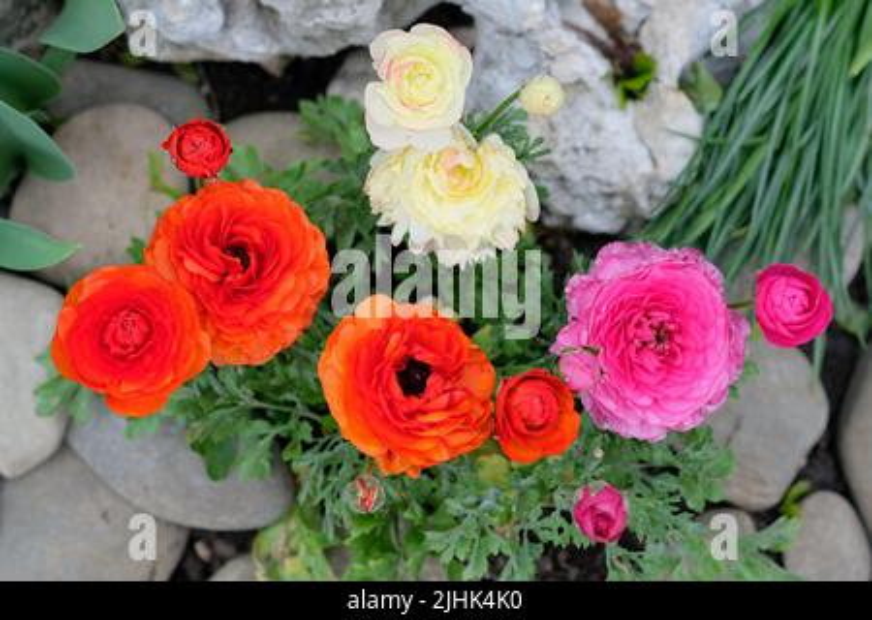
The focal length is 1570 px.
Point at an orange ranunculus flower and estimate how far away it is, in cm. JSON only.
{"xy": [245, 266], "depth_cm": 72.0}
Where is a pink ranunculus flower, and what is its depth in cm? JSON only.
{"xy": [650, 340], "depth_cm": 69.6}
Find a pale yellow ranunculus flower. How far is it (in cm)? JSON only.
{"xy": [454, 198], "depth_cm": 70.7}
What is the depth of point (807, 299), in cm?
70.5
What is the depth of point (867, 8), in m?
0.942
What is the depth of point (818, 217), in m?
0.975
